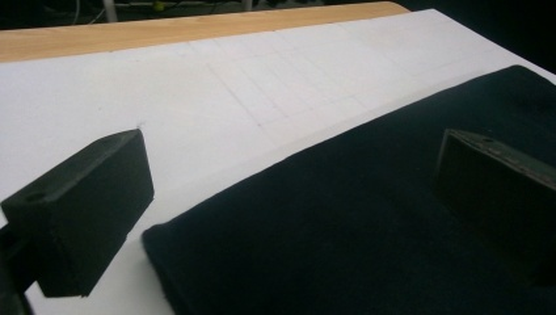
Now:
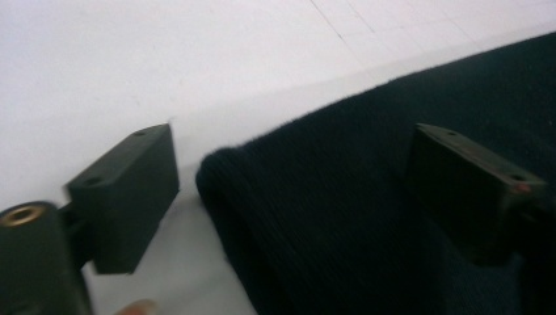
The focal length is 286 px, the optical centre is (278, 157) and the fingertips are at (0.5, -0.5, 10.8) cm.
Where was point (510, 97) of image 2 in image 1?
[385, 153]
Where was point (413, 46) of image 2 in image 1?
[319, 123]
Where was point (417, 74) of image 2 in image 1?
[316, 145]
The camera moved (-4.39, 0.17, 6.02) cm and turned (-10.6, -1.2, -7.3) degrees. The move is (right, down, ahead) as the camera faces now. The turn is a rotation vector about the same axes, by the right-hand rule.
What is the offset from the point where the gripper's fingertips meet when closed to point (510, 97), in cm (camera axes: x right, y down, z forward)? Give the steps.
Match in image 1: (385, 153)
Lens distortion: small
Corrected for the turn = (385, 153) rotated by (10.6, 1.2, 7.3) degrees = (397, 114)
Disparity in x = 397 - 510 = -113 px
Pixels from centre = 397 - 278 = 119 px
Depth = (focal length * move right - pixels from centre * move ahead) / disparity = (286 * (-4.39) - 119 * 6.02) / (-113) = (-1255.54 - 716.38) / (-113) = -1971.92 / (-113) = 17.5 cm
Right of the camera: about 14.4 cm
Down from the camera: about -3.7 cm
From the fingertips = (right, down, depth) - fingertips = (14.4, -3.7, 17.5) - (0.5, -0.5, 10.8) = (13.9, -3.2, 6.7) cm
Would the fingertips close on that exact spot? no
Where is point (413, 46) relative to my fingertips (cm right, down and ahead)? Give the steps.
Match in image 1: (319, 123)
Lens distortion: small
Corrected for the turn = (319, 123) rotated by (10.6, 1.2, 7.3) degrees = (334, 74)
Disparity in x = 334 - 413 = -79 px
Pixels from centre = 334 - 278 = 56 px
Depth = (focal length * move right - pixels from centre * move ahead) / disparity = (286 * (-4.39) - 56 * 6.02) / (-79) = (-1255.54 - 337.12) / (-79) = -1592.66 / (-79) = 20.2 cm
Right of the camera: about 9.7 cm
Down from the camera: about -8.0 cm
From the fingertips = (right, down, depth) - fingertips = (9.7, -8.0, 20.2) - (0.5, -0.5, 10.8) = (9.2, -7.5, 9.4) cm
Would the fingertips close on that exact spot? no
